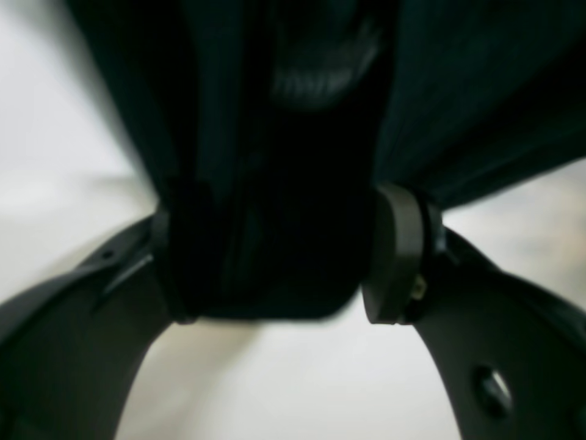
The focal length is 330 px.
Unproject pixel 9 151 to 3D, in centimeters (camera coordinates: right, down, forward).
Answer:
(-10.3, -2.5, 12.0)

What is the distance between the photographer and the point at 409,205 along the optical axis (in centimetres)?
8.5

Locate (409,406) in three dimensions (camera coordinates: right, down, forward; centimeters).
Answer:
(6.1, 9.7, 17.1)

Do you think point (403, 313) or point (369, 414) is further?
point (369, 414)

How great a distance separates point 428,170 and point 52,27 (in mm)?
151

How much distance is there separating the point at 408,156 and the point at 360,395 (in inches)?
4.68

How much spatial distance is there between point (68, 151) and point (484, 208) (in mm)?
198

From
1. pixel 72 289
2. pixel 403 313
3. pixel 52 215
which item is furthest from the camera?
pixel 52 215

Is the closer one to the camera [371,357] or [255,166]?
[255,166]

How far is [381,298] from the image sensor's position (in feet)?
0.296

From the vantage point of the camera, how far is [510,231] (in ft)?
0.606

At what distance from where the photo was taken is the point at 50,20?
117 mm

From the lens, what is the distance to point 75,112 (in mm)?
122

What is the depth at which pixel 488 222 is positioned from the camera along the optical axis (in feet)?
0.596

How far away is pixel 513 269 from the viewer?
188 mm

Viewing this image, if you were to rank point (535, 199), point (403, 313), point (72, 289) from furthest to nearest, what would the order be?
point (535, 199) → point (403, 313) → point (72, 289)

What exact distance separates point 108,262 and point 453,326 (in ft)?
0.271

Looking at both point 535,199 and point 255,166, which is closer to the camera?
point 255,166

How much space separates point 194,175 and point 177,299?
0.150ft

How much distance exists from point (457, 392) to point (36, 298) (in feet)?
0.305

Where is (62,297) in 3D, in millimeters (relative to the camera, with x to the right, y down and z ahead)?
(-43, 14, 62)

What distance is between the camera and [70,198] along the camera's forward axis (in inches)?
5.02

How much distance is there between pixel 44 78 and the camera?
119 mm
